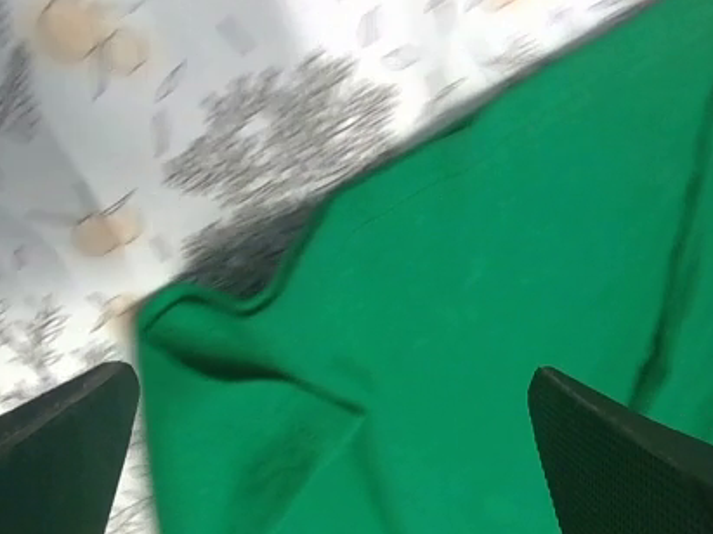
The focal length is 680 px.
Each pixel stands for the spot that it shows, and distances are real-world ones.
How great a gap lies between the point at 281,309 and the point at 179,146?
0.055 metres

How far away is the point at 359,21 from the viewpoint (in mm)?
155

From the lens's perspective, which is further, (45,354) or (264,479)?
(264,479)

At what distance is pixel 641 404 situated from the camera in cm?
33.0

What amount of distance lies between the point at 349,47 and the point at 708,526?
12.0 centimetres

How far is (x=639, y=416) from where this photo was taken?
0.365ft

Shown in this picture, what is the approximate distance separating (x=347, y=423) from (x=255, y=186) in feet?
0.300

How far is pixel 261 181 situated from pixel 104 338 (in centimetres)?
5.9

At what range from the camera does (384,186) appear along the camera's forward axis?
0.600 feet

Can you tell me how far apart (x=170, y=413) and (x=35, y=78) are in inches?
3.92

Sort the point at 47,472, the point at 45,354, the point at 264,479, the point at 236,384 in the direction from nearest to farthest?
the point at 47,472
the point at 45,354
the point at 236,384
the point at 264,479

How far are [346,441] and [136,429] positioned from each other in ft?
0.223

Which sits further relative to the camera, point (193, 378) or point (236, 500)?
point (236, 500)

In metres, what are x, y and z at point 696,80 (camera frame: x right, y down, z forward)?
(0.103, -0.057, 0.212)

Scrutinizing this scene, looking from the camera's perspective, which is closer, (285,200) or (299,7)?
(299,7)

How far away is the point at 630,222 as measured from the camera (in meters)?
0.243

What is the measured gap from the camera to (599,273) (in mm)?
253

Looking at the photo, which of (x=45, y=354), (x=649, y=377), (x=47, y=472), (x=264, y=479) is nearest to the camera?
(x=47, y=472)

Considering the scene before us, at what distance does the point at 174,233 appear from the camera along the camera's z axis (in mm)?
166

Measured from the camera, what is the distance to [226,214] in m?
0.170

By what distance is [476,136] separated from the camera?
18.5cm

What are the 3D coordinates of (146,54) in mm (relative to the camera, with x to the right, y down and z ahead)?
(-43, -43, 138)

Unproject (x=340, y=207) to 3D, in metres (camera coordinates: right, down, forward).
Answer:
(-0.004, -0.016, 0.181)
